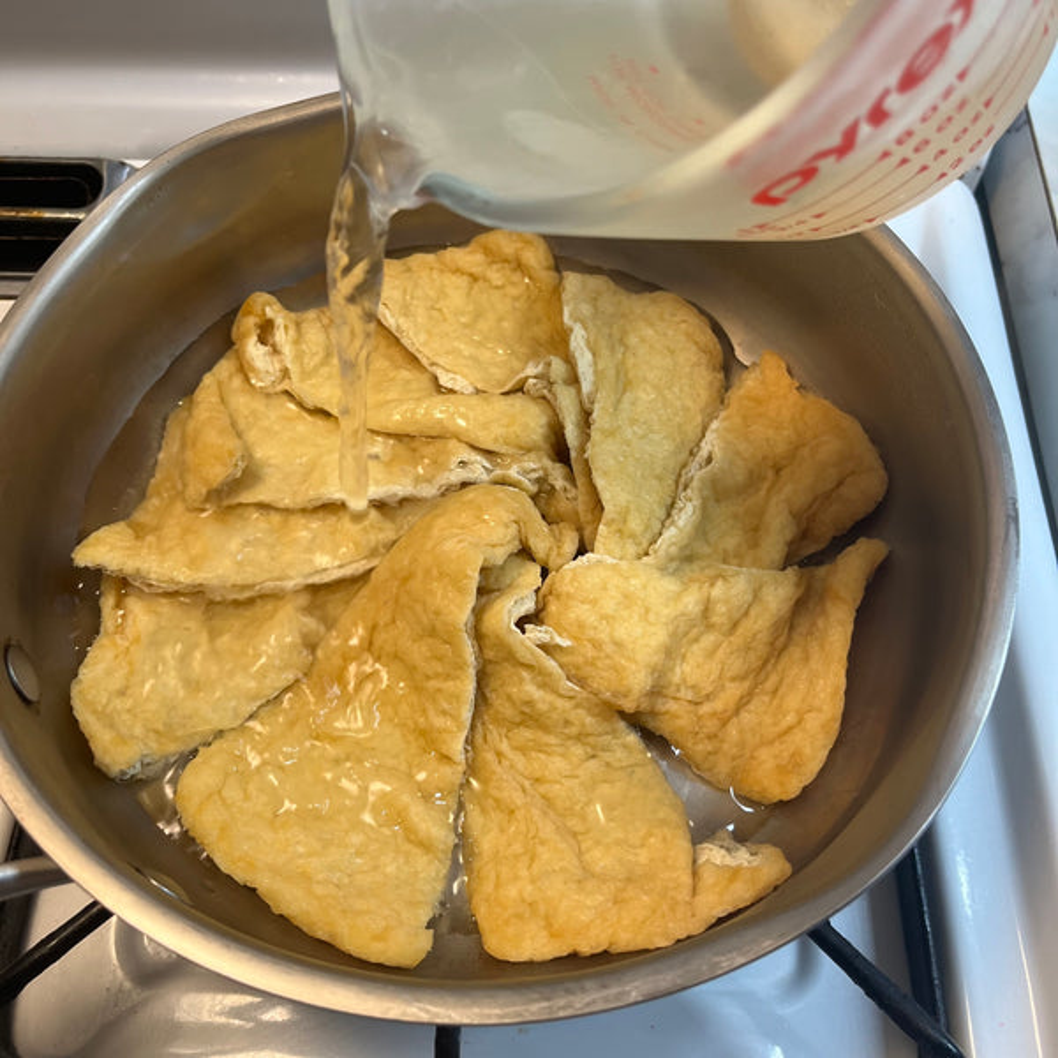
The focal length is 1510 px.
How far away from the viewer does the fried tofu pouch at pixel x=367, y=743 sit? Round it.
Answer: I'd estimate 37 cm.
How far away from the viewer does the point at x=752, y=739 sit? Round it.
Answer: I'd estimate 37 cm.
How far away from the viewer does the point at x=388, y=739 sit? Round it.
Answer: I'd estimate 37 cm.
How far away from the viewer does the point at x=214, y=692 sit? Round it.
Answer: I'd estimate 37 cm.
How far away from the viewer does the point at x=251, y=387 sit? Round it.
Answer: I'd estimate 41 cm.
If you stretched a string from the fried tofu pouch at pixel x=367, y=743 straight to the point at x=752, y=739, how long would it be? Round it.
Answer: Estimated: 9 cm.
